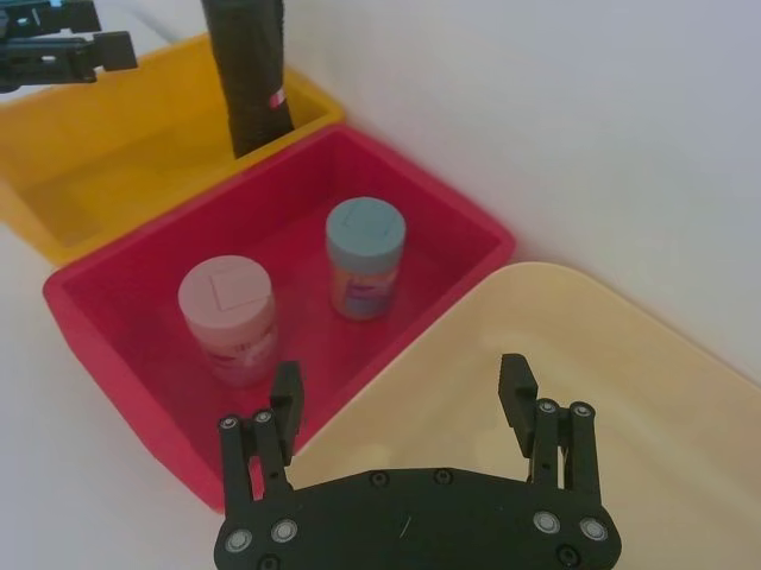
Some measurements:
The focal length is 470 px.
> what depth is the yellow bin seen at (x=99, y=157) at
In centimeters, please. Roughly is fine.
42
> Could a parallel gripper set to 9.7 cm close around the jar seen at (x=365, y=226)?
Yes.
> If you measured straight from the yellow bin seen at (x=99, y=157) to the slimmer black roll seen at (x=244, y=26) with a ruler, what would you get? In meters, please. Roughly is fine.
0.21
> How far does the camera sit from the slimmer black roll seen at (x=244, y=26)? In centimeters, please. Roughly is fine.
29
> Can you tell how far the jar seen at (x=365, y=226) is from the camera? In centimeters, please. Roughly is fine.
29
